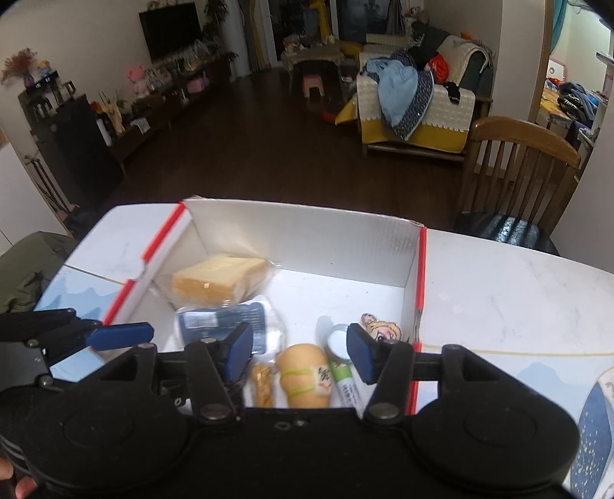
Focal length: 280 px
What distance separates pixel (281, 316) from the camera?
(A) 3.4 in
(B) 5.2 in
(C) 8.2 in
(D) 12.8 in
(D) 12.8 in
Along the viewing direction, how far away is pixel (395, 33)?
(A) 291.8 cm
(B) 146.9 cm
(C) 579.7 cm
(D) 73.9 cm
(A) 291.8 cm
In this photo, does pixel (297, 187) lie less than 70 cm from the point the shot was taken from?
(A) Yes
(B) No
(B) No
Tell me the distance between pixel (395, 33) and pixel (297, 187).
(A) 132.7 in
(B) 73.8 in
(A) 132.7 in
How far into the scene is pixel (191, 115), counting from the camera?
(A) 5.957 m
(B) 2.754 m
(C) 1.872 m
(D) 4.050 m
(B) 2.754 m
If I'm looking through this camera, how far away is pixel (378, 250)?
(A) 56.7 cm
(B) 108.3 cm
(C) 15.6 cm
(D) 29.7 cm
(D) 29.7 cm
